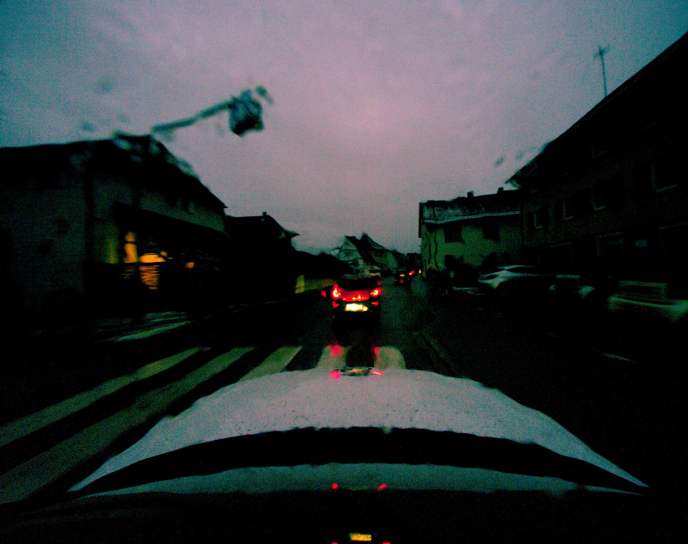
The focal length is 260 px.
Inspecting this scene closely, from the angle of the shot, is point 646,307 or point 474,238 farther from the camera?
point 474,238

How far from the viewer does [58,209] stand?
39.0 feet

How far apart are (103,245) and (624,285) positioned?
727 inches

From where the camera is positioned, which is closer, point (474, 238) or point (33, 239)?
point (33, 239)

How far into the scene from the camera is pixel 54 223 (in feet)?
39.0

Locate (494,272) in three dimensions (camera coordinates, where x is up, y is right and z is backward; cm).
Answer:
(-9, 651, -1151)

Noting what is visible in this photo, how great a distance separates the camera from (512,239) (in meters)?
23.1

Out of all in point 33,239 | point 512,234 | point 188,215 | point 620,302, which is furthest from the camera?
point 512,234

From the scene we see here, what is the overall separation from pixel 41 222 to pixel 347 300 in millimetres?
15231

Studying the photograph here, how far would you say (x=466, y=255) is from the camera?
2422 centimetres

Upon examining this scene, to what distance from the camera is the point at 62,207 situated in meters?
11.8

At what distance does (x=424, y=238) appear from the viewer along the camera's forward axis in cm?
2861

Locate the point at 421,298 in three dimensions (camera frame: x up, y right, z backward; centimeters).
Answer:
(-146, 382, -1359)

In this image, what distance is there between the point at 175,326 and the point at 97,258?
768 centimetres

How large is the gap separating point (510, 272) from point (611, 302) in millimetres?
5693

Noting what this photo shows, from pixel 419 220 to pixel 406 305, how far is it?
22.3m

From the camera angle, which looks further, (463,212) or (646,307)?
(463,212)

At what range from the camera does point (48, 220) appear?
1192 centimetres

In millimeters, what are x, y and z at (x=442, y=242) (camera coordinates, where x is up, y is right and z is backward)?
(2636, 9054, -24873)

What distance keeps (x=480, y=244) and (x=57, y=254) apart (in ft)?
92.7

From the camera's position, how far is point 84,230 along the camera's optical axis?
1166 centimetres

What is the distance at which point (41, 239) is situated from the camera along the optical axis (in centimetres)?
1193

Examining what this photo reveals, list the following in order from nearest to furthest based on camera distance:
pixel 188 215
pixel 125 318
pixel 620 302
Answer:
pixel 620 302 → pixel 125 318 → pixel 188 215
